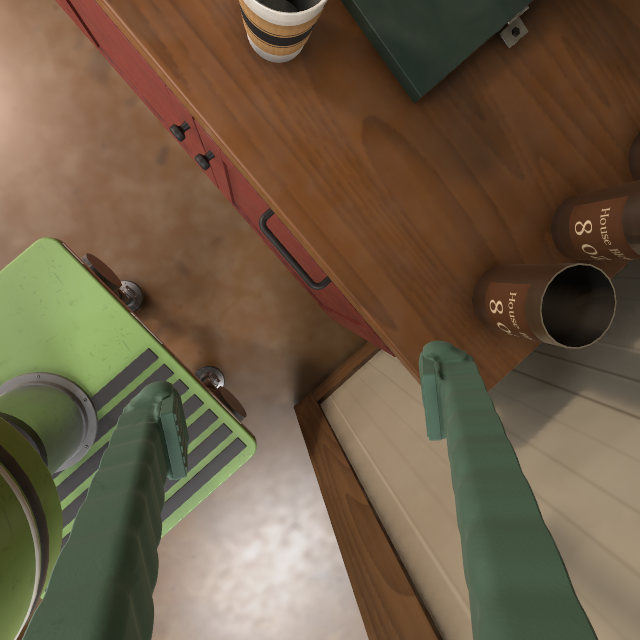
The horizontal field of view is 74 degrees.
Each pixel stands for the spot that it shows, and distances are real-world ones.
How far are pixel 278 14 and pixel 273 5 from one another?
0.409ft

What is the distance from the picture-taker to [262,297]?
1357 mm

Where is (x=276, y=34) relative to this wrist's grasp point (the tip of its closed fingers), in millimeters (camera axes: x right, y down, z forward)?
(-29, -290, 139)

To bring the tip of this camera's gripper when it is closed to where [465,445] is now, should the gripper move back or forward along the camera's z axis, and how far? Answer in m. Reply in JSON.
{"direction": "back", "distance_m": 0.103}

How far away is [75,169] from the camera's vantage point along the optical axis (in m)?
1.225

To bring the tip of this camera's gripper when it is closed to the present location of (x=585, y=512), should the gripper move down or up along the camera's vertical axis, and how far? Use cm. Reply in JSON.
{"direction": "down", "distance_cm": 17.8}

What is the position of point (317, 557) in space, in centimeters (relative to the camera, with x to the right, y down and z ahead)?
(-0.9, 83.7, 149.6)

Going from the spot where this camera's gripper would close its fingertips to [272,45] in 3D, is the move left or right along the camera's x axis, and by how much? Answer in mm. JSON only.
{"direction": "left", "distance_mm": 35}

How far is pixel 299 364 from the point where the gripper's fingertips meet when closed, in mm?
1179

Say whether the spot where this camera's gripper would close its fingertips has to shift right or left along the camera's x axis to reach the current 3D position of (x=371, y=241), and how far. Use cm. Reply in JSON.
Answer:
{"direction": "right", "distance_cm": 6.7}

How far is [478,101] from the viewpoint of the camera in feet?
1.567

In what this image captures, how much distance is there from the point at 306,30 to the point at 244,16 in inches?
2.21

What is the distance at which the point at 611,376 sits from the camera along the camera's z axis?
2.018 feet

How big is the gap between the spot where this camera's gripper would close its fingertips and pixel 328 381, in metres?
1.168

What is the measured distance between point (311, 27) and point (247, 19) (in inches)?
2.22

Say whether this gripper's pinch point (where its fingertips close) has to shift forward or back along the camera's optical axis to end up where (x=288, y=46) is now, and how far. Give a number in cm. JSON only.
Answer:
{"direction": "forward", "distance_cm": 16.6}

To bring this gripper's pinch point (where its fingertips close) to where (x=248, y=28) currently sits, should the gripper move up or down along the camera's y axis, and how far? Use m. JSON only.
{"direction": "up", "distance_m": 0.309}

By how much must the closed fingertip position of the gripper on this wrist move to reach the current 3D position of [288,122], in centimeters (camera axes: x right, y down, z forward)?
(-2.4, -25.0, 21.7)

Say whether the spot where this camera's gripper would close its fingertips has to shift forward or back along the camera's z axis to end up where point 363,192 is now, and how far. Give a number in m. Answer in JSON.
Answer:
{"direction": "forward", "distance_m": 0.239}

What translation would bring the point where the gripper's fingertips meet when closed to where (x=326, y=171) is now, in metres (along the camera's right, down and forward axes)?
(0.016, -0.202, 0.229)
